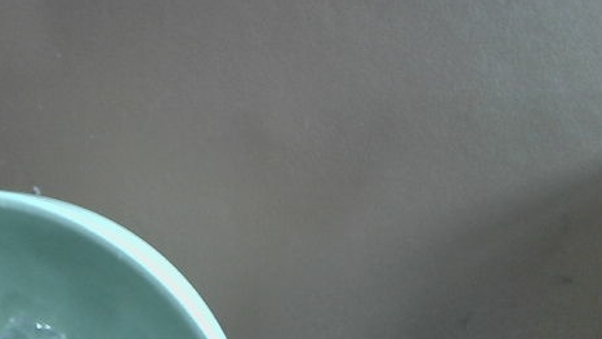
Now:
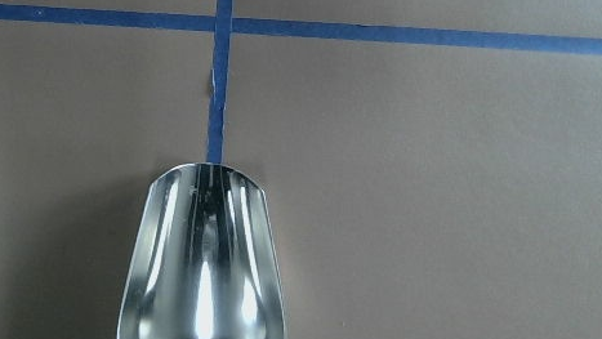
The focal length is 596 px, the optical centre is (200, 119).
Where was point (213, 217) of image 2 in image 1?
out of view
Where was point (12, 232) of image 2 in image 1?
[358, 300]
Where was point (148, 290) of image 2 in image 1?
out of view
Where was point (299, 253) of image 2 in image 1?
out of view
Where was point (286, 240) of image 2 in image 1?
out of view
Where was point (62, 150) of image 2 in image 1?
[455, 122]
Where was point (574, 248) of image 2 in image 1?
out of view
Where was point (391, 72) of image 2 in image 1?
out of view
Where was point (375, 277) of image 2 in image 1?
out of view
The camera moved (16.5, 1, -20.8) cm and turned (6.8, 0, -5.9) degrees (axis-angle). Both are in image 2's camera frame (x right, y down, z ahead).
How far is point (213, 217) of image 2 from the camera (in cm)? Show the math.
Same point in image 1: out of view, so can't triangulate
Estimated depth ~ 36.6 cm
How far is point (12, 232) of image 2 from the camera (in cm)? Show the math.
Same point in image 1: (358, 300)
Lens distortion: small
Without the rotation = (358, 300) rotated by (-6.8, 0, 5.9) degrees = (341, 397)
Parallax in x = 341 - 12 = 329 px
Pixels from centre = 341 - 200 = 141 px
Depth = (focal length * move right - pixels from centre * move ahead) / parallax = (596 * 16.5 - 141 * (-20.8)) / 329 = (9834 - (-2932.8)) / 329 = 12766.8 / 329 = 38.8 cm
